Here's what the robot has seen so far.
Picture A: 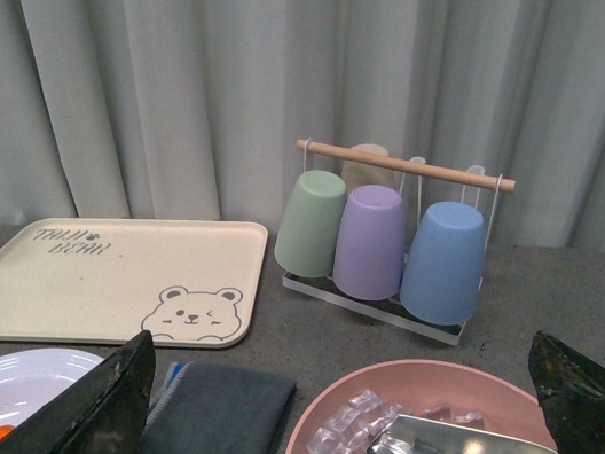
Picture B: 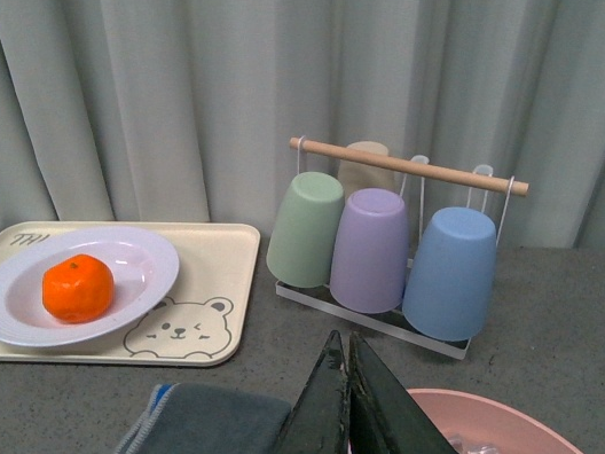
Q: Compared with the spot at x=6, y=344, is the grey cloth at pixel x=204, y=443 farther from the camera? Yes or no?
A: No
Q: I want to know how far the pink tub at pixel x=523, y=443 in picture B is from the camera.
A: 0.291 m
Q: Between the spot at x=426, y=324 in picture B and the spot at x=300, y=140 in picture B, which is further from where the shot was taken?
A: The spot at x=300, y=140 in picture B
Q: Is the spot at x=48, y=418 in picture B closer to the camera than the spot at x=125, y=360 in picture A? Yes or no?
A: No
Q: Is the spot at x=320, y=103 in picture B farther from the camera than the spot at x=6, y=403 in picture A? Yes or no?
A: Yes
